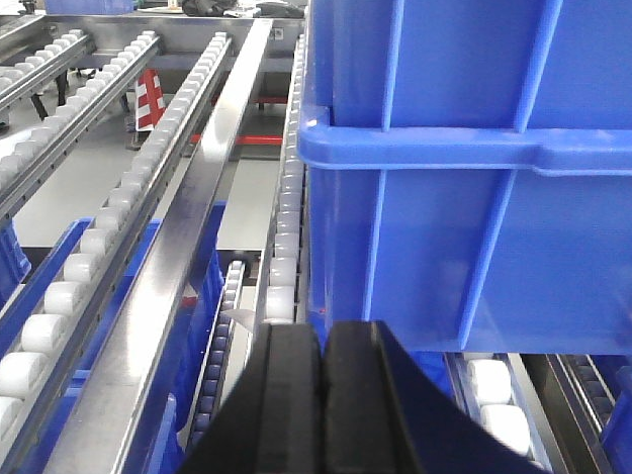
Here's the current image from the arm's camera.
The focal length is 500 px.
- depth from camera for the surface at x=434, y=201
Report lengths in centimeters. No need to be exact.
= 27
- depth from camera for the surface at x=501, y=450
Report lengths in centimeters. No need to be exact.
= 7
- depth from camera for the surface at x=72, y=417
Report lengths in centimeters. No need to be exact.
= 28
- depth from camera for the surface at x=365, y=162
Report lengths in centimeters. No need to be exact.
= 24
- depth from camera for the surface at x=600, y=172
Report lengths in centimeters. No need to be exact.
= 24
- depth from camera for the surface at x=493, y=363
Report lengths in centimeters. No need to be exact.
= 37
